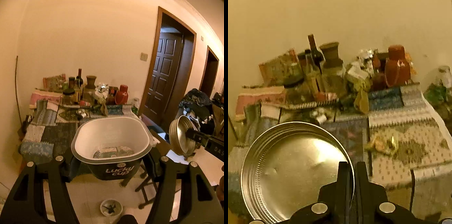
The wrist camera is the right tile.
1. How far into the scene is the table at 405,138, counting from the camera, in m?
It's 0.575 m away.
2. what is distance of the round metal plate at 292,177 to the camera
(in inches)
The camera is 5.1 in from the round metal plate at 292,177.
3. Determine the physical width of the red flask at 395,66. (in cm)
Around 10.0 cm across.
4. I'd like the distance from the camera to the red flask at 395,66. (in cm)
About 73.0 cm.
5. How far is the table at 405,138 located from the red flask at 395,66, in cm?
Roughly 29.9 cm in a straight line.
